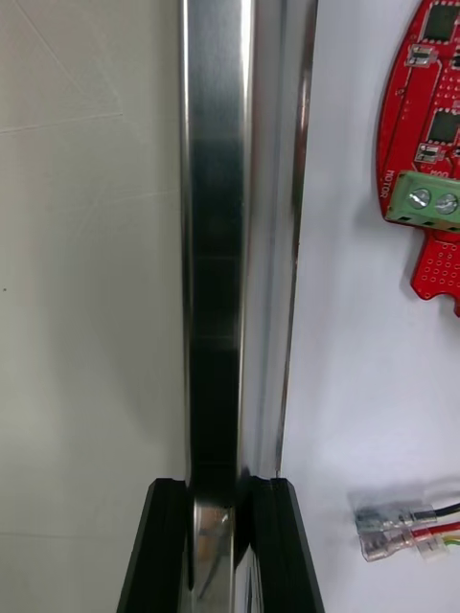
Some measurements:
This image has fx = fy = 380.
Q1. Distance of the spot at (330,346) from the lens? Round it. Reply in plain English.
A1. In this image, the depth of the spot at (330,346) is roughly 10 centimetres.

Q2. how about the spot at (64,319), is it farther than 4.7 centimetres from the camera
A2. yes

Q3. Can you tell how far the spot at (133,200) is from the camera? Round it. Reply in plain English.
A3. In camera coordinates, the spot at (133,200) has a depth of 9 centimetres.

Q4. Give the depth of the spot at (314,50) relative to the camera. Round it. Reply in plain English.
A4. Measured from the camera, the spot at (314,50) is 8 centimetres away.

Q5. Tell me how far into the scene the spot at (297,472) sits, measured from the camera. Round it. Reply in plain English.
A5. Measured from the camera, the spot at (297,472) is 11 centimetres away.

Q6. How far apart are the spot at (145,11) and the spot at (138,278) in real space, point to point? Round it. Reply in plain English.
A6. The spot at (138,278) lies at a distance from the spot at (145,11) of about 6 centimetres.

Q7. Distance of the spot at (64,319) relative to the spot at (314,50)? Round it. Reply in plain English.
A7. Taking depth into account, the spot at (314,50) and the spot at (64,319) are 9 centimetres apart.

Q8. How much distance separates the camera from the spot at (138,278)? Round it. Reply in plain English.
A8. Measured from the camera, the spot at (138,278) is 10 centimetres away.

